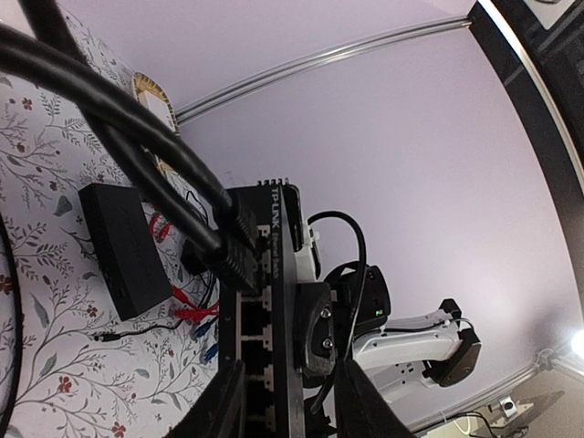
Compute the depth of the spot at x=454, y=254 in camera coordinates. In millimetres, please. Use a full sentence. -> In camera coordinates, the spot at x=454, y=254 has a depth of 713 millimetres.
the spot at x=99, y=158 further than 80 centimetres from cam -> No.
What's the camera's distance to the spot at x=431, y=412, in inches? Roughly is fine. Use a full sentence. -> Measured from the camera, the spot at x=431, y=412 is 26 inches away.
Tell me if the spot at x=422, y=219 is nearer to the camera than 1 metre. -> Yes.
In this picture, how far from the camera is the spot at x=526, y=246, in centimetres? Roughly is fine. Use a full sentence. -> The spot at x=526, y=246 has a depth from the camera of 68 centimetres.
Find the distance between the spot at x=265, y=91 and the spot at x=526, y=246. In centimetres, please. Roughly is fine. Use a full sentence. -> The direct distance between the spot at x=265, y=91 and the spot at x=526, y=246 works out to 85 centimetres.
